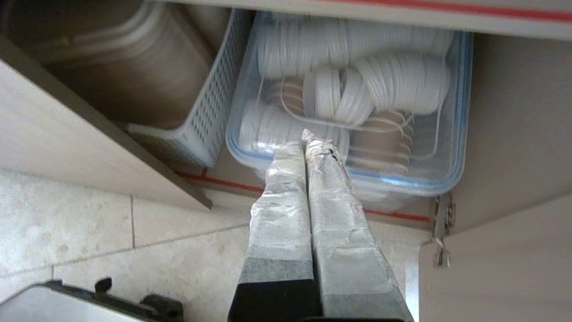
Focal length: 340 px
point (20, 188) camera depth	80cm
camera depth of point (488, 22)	26cm
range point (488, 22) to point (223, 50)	40cm
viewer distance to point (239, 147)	46cm
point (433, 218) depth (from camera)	56cm
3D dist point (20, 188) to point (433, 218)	93cm
